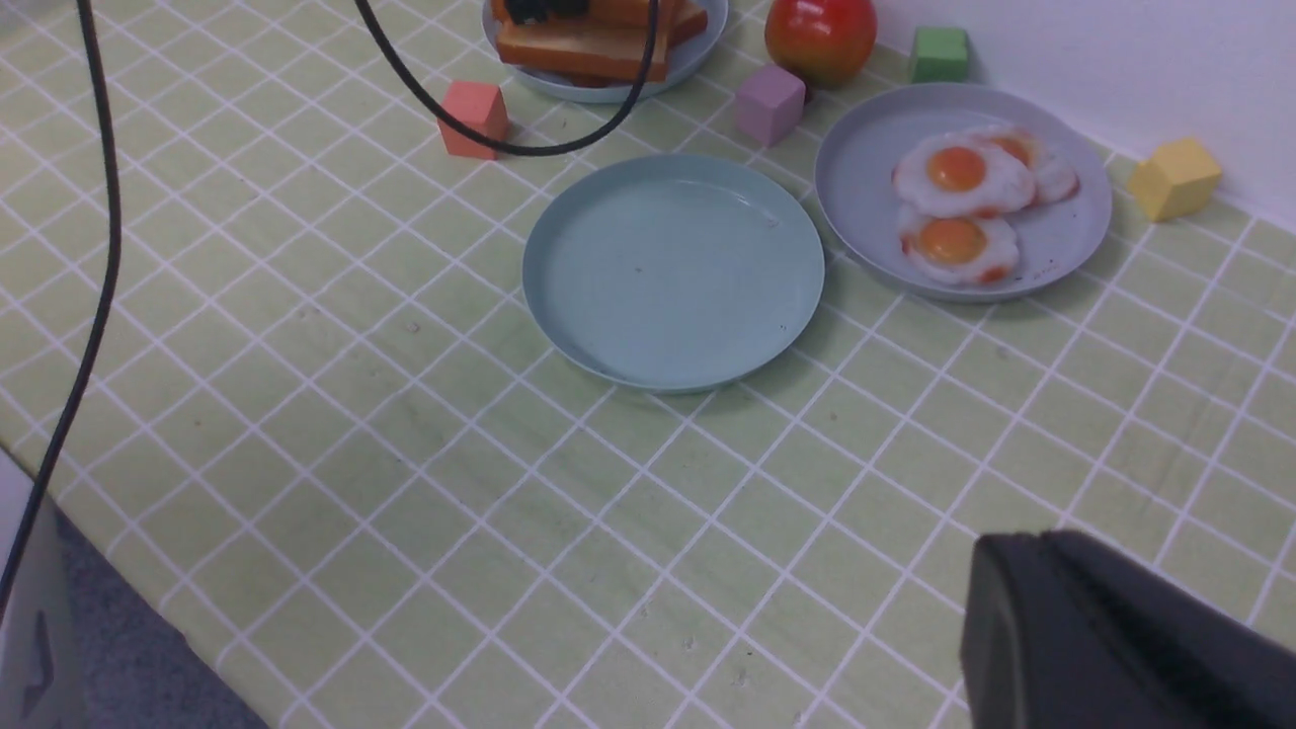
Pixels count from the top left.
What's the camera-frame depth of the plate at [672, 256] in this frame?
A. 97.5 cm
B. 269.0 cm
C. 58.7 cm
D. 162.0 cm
C. 58.7 cm
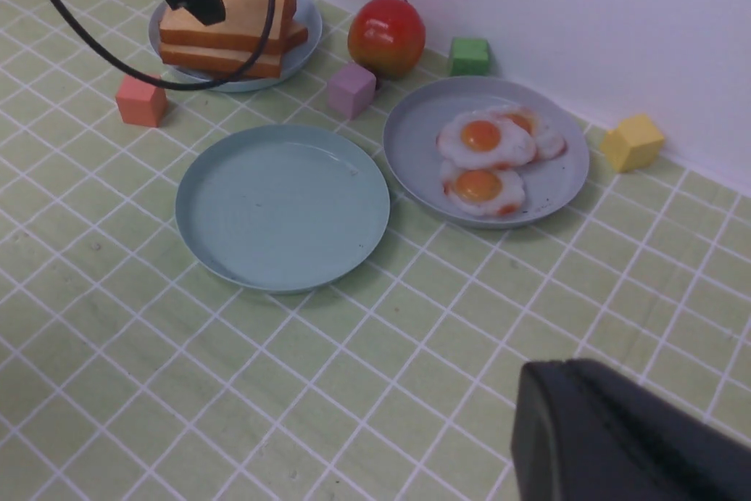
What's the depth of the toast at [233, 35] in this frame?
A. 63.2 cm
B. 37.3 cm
A. 63.2 cm
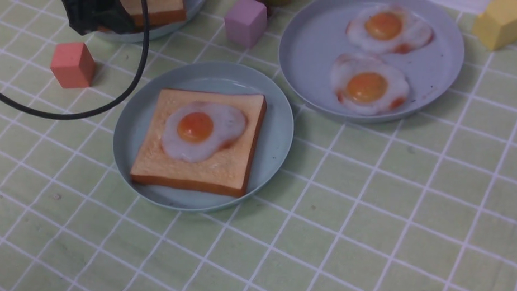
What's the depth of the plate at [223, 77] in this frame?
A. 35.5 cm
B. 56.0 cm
B. 56.0 cm
